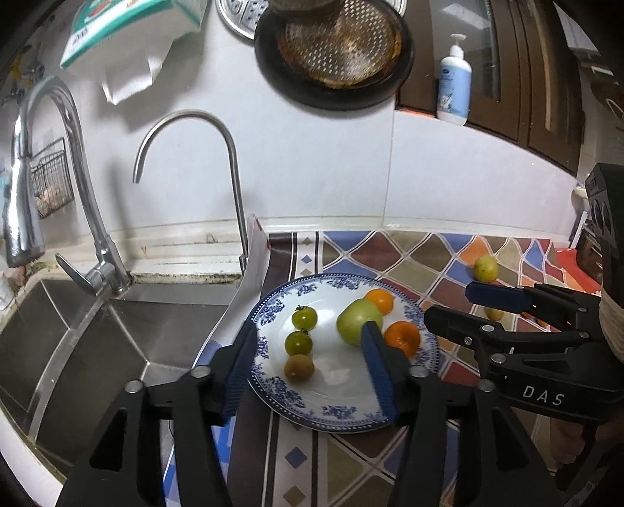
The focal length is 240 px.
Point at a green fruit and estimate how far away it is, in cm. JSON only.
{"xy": [362, 310], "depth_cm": 23.1}
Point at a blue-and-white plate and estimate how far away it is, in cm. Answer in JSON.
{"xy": [336, 400], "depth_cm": 19.1}
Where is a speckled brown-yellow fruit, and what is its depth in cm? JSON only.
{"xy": [300, 367], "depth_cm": 20.6}
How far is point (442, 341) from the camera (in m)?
0.244
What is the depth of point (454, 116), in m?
0.297
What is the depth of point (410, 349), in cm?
21.2
